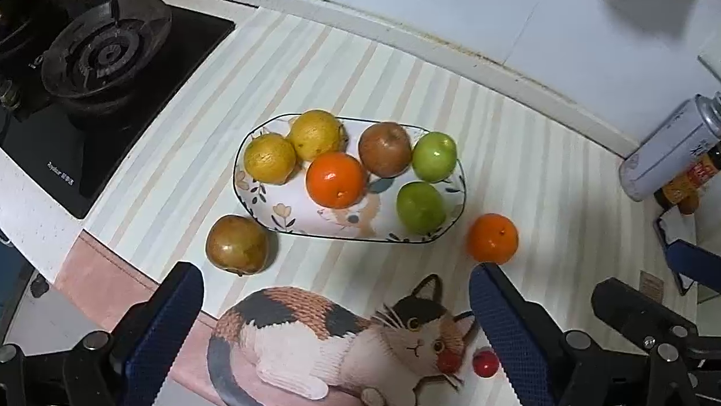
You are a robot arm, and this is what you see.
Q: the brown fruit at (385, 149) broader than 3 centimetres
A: yes
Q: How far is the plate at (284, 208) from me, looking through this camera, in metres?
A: It's 0.42 metres away.
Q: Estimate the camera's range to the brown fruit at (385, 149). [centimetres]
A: Roughly 40 centimetres.
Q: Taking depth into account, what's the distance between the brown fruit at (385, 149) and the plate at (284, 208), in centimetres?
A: Somewhere around 13 centimetres.
